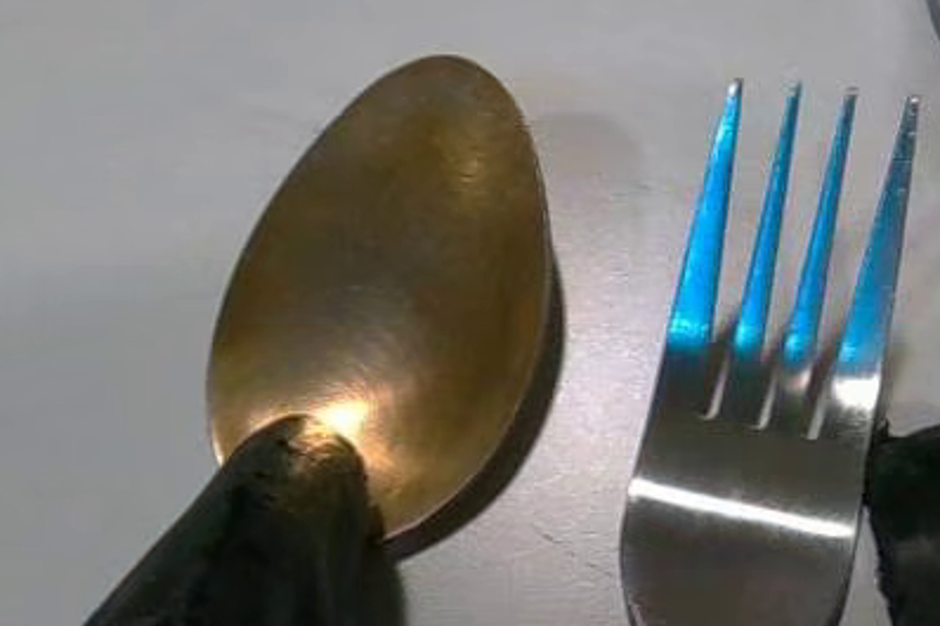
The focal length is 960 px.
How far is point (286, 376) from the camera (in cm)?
10.9
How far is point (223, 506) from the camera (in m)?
0.080
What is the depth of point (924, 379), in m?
0.112
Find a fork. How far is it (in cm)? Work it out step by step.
Location: (745, 494)
Opposite edges: (626, 509), (853, 546)
Apparent size = sqrt((853 - 626)^2 + (546 - 509)^2) = 230 px
True size: about 2.2 cm
Depth = focal length * true size / apparent size = 960 * 2.2 / 230 = 9.2 cm
